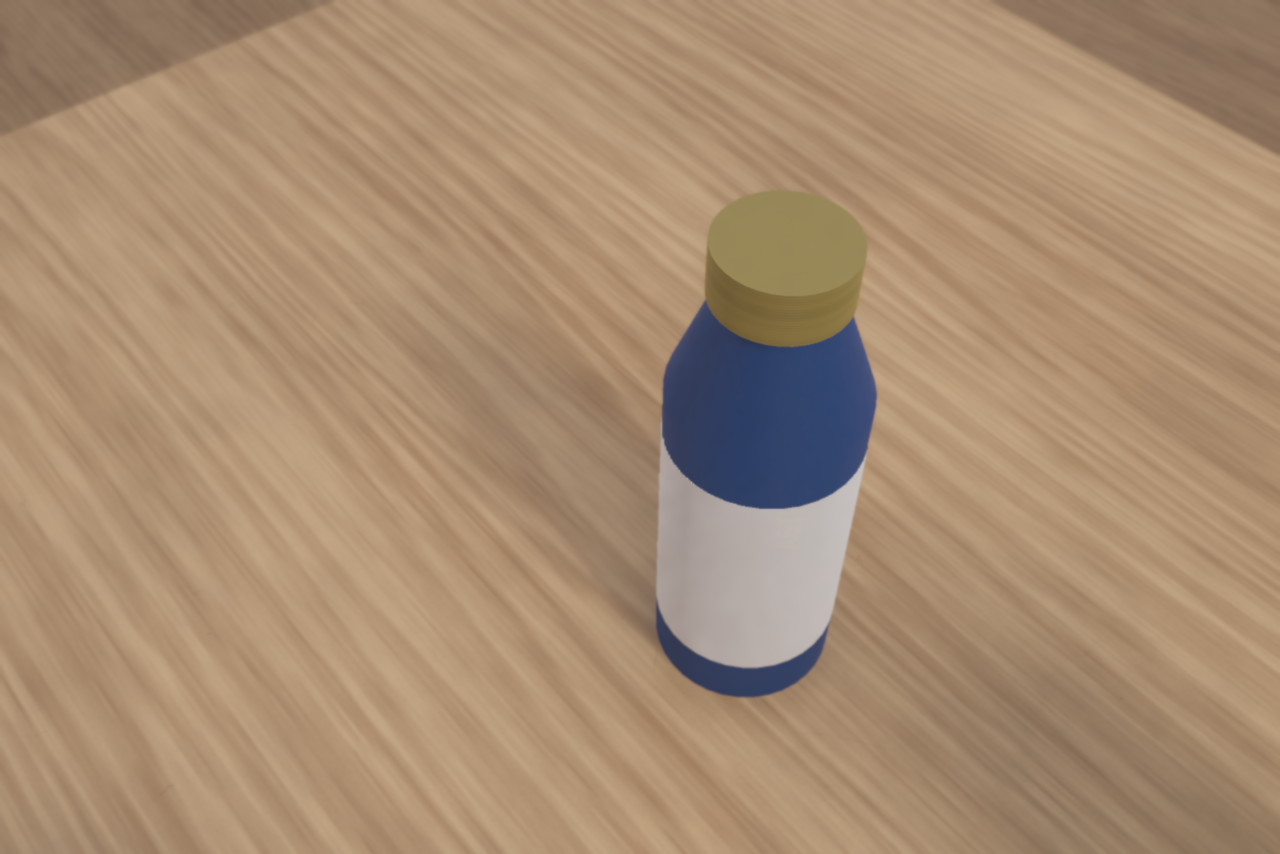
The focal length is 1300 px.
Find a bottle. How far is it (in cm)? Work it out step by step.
Pixel: (763, 445)
Edges: (661, 439), (867, 448)
Apparent span = sqrt((867 - 661)^2 + (448 - 439)^2) = 206 px
True span: about 4.3 cm
Distance from the camera = focal length * true span / apparent span = 1300 * 4.3 / 206 = 27.1 cm
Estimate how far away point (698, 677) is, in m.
0.33
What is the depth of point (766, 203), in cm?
25.1
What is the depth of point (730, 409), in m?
0.26
